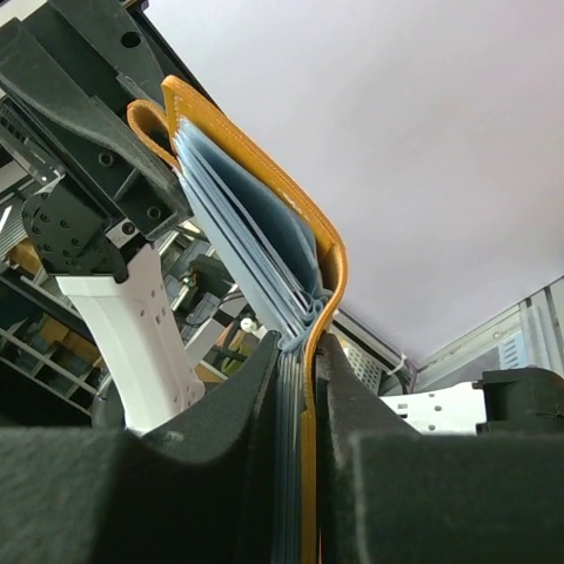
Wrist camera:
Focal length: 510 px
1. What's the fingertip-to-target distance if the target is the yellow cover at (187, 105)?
~7.3 centimeters
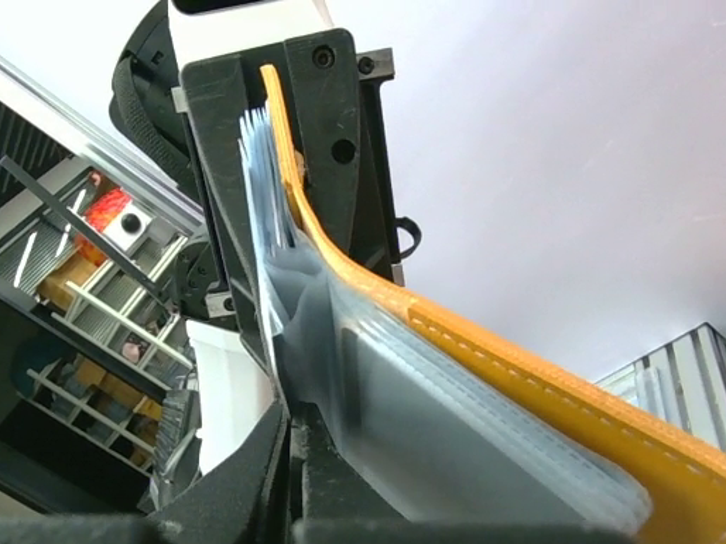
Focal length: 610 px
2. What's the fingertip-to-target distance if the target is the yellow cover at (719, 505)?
~9.2 centimeters
